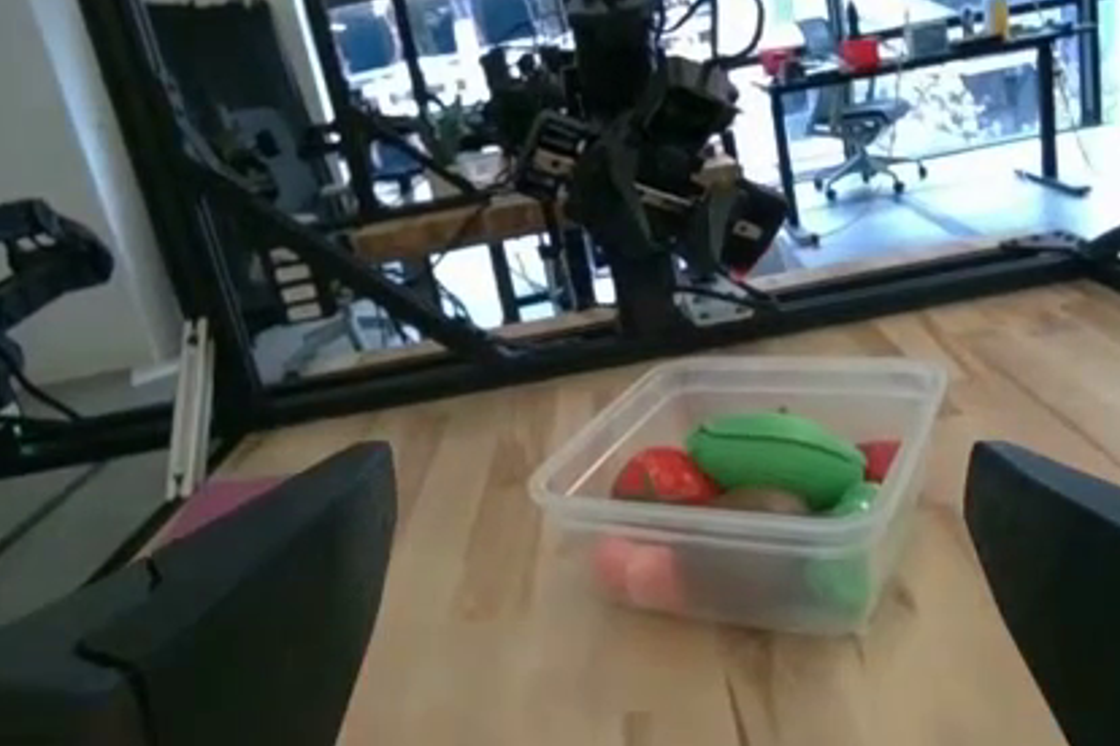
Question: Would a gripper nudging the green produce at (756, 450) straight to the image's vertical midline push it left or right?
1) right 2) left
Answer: 2

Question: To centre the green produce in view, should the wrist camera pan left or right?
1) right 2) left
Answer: 1

